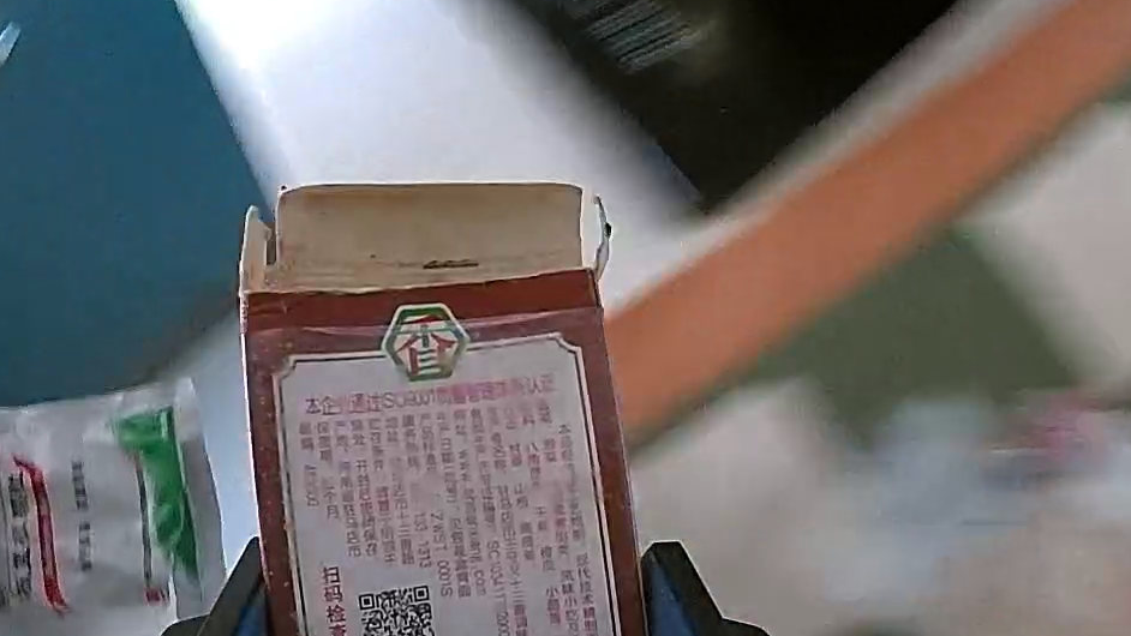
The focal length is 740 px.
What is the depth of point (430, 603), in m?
0.10
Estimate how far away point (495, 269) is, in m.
0.11
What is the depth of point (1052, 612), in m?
0.12
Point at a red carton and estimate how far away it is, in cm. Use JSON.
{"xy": [459, 607], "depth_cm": 9.9}
